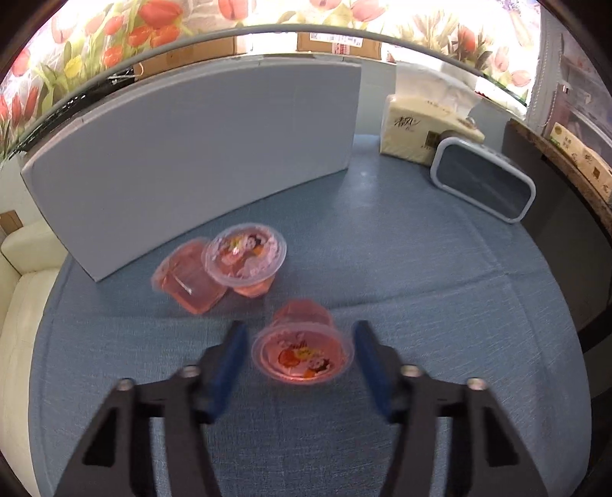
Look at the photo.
* **the spot at pixel (233,263) z distance from camera (millimeters):** 125
* **measured distance the spot at pixel (299,172) to the spot at pixel (153,434) (millimeters):** 238
* **the spot at pixel (214,147) depth from viewpoint (millimeters):** 146
* **depth of the spot at pixel (153,434) (millimeters):** 87
